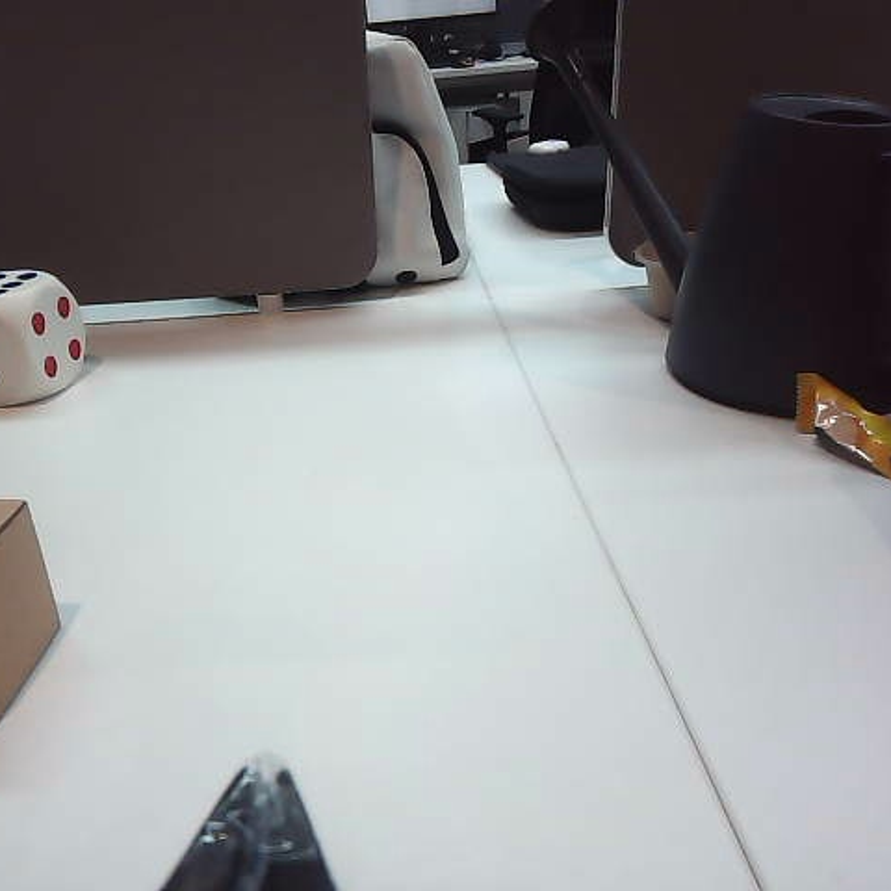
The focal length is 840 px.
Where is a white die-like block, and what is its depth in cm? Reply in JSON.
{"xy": [4, 329], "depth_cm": 58.8}
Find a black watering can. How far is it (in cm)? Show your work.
Location: (797, 277)
Edges: (667, 354), (755, 100)
Apparent span = √((755 - 667)² + (354 - 100)²) = 269 px
Physical span ≈ 16.6 cm
Depth = focal length · physical span / apparent span = 840 · 16.6 / 269 = 51.8 cm
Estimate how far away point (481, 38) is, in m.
3.378
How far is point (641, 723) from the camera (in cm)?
30.8
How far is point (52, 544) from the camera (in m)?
0.447
